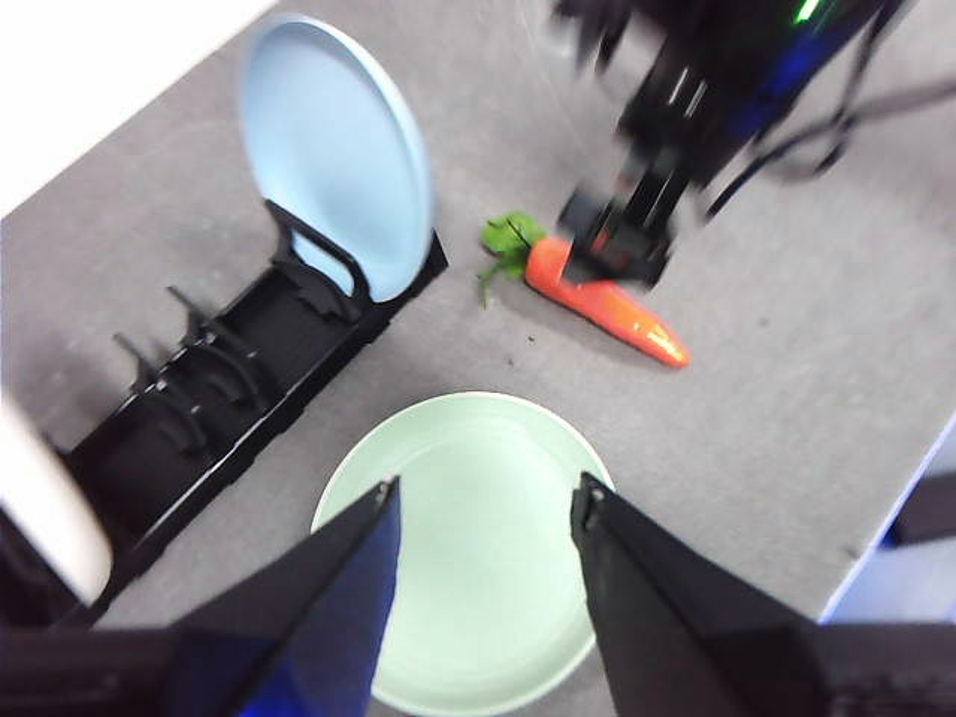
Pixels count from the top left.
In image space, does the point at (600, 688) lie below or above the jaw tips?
below
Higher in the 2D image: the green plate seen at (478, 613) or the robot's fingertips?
the robot's fingertips
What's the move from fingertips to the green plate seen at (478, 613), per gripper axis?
left by 0.6 centimeters, down by 22.1 centimeters, forward by 22.3 centimeters
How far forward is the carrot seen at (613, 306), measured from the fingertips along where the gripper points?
34.8 centimeters
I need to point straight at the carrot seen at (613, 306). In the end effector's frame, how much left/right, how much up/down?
right by 8.8 centimeters, down by 6.1 centimeters
